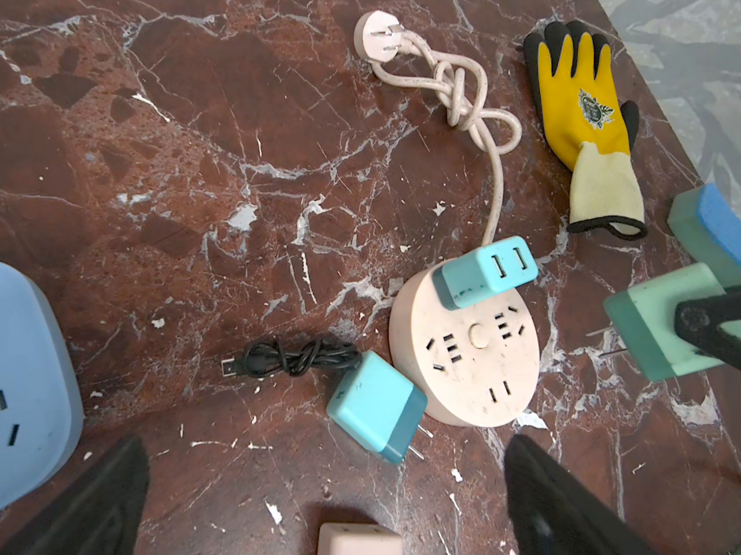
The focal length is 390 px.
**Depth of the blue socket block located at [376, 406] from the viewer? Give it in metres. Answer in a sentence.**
The blue socket block located at [376, 406] sits 0.216 metres from the camera.

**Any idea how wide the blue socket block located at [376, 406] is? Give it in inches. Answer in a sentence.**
The blue socket block located at [376, 406] is roughly 1.9 inches across.

